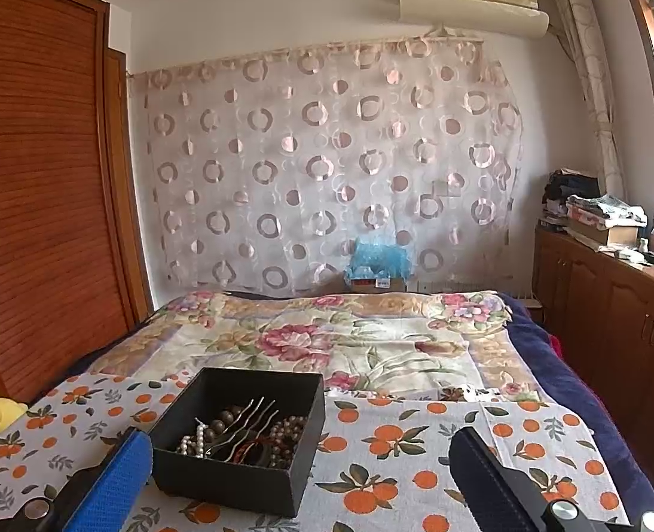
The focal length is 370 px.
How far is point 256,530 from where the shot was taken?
218 millimetres

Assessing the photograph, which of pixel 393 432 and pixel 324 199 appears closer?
pixel 393 432

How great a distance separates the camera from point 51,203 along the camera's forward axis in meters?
0.935

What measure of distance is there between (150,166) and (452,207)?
73.88 inches

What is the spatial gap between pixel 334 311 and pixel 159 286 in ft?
4.923

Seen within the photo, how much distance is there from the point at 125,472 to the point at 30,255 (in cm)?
112.8

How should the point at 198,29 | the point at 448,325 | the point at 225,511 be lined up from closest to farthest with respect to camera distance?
the point at 225,511 < the point at 448,325 < the point at 198,29

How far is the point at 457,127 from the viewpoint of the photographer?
6.333ft

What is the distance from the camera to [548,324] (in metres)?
1.837

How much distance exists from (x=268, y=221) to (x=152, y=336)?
1.167 metres

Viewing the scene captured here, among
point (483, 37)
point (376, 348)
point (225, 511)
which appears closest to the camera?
point (225, 511)

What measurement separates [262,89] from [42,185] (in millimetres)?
1444

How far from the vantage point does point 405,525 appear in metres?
0.216

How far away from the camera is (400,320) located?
129.9 cm

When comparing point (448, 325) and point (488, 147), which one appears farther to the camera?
point (488, 147)

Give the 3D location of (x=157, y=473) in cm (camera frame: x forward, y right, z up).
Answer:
(24.0, -13.7, -16.4)

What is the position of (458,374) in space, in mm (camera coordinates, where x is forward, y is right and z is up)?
(915, 359, -280)

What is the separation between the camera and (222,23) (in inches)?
76.13

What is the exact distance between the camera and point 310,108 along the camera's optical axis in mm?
2006

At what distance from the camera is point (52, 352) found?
896 millimetres

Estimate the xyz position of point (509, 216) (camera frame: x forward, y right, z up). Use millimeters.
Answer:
(2004, 1082, 331)

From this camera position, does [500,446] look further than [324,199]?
No

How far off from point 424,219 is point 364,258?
423 millimetres
